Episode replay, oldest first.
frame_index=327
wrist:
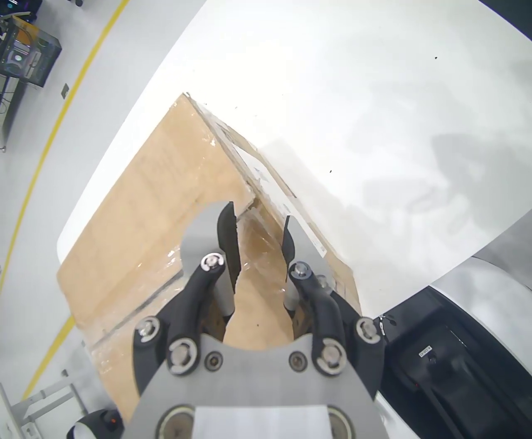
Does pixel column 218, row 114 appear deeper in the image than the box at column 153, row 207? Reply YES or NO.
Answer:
YES
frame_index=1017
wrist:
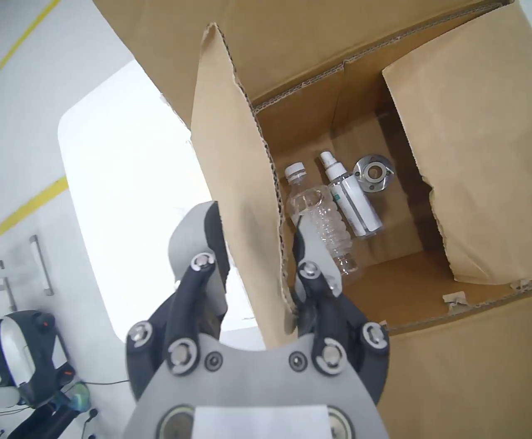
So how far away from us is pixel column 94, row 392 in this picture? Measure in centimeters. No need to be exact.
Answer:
137 cm
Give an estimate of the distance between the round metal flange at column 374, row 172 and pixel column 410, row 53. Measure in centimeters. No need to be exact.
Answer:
16 cm
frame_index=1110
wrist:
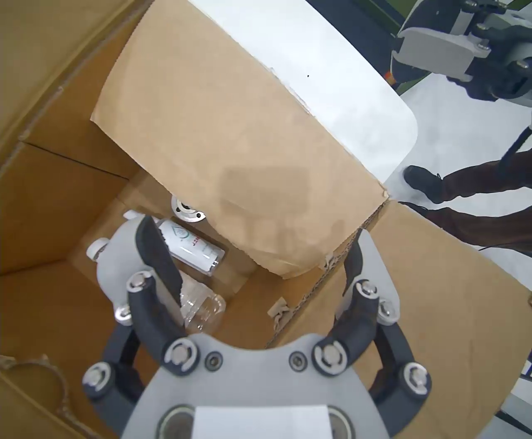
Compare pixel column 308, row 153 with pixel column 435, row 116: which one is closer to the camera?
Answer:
pixel column 308, row 153
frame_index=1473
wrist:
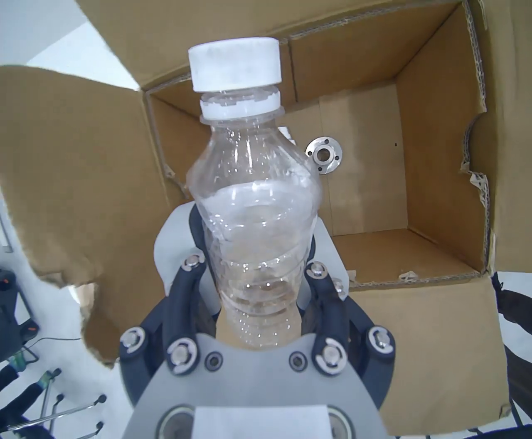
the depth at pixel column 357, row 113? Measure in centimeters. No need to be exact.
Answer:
30 cm
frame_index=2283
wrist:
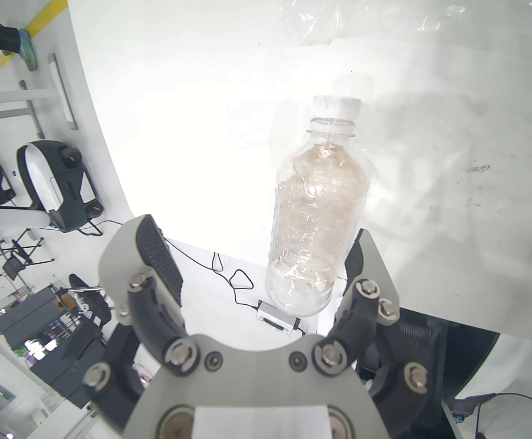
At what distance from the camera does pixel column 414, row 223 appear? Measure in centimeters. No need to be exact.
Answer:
16 cm
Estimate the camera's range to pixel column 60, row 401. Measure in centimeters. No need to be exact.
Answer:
357 cm
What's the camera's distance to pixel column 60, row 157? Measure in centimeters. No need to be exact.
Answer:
135 cm
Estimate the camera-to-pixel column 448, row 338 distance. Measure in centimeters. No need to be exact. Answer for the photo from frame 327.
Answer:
50 cm
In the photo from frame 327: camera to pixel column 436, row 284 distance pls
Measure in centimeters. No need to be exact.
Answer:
46 cm
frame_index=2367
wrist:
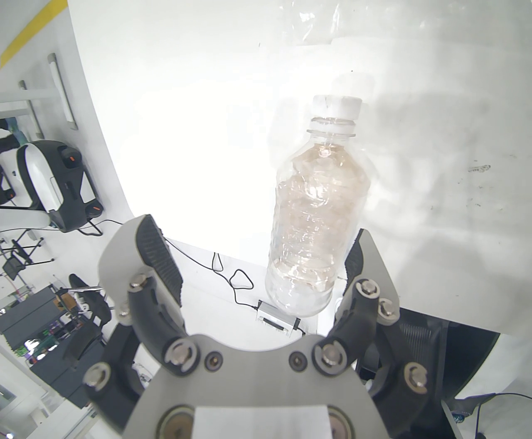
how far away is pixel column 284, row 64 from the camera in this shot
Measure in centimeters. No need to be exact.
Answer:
15 cm
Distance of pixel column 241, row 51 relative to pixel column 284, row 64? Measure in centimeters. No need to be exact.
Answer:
4 cm
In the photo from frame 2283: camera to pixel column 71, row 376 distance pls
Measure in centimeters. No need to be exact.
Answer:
333 cm
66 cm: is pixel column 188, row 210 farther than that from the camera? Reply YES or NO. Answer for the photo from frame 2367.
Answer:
NO
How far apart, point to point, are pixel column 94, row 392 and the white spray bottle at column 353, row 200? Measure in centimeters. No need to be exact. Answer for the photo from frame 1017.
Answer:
222 cm
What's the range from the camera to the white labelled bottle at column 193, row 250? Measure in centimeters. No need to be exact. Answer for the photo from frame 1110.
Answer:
26 cm
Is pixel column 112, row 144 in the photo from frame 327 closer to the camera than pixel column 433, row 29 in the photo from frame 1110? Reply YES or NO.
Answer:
NO
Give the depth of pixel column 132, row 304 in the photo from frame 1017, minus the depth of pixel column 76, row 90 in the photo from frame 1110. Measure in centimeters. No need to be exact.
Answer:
31 cm
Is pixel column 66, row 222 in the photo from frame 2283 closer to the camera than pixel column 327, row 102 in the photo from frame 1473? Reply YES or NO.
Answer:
NO
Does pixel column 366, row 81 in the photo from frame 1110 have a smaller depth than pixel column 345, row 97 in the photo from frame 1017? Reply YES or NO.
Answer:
NO
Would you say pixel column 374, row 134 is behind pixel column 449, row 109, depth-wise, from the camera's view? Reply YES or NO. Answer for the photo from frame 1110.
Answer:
NO
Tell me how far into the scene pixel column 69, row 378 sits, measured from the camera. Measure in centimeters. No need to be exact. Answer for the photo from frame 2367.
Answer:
331 cm
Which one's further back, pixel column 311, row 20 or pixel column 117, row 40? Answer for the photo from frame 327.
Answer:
pixel column 117, row 40
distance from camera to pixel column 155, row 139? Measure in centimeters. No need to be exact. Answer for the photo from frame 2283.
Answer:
24 cm
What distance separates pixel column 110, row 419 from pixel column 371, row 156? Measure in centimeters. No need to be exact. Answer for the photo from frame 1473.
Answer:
257 cm
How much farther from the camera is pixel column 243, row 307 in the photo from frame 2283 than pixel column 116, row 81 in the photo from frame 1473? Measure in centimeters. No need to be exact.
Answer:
105 cm
